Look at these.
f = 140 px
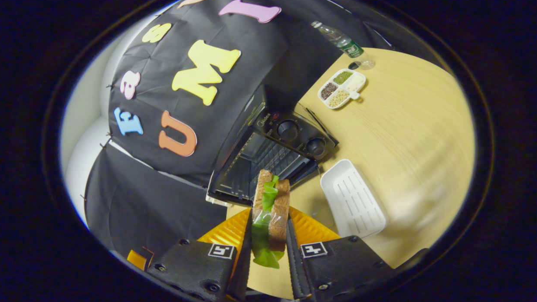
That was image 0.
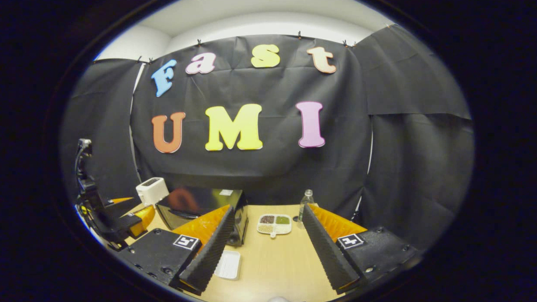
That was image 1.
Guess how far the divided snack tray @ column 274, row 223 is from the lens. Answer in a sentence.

Along the camera's viewing axis, the divided snack tray @ column 274, row 223 is 57.5 cm out.

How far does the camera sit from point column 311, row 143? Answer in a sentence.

The distance from the camera to point column 311, row 143 is 76.9 cm.

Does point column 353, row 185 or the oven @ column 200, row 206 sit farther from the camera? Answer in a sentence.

Ranking point column 353, row 185 and the oven @ column 200, row 206 by depth, the farther comes out as point column 353, row 185.

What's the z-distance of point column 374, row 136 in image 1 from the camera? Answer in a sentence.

The depth at point column 374, row 136 in image 1 is 68.8 cm.

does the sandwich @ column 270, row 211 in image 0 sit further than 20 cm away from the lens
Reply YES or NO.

NO

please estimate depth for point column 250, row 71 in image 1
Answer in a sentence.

Along the camera's viewing axis, point column 250, row 71 in image 1 is 72.2 cm out.

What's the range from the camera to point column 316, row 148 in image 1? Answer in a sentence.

From the lens, point column 316, row 148 in image 1 is about 77.5 cm away.

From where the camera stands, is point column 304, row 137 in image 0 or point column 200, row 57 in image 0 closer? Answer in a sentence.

Looking at point column 304, row 137 in image 0 and point column 200, row 57 in image 0, what sits nearer the lens is point column 304, row 137 in image 0.

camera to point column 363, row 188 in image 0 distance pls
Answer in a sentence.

The depth at point column 363, row 188 in image 0 is 18.5 cm.

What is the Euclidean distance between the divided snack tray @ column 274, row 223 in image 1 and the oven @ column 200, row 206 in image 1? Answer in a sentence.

Measured in 3D, the distance from the divided snack tray @ column 274, row 223 in image 1 to the oven @ column 200, row 206 in image 1 is 35.3 cm.

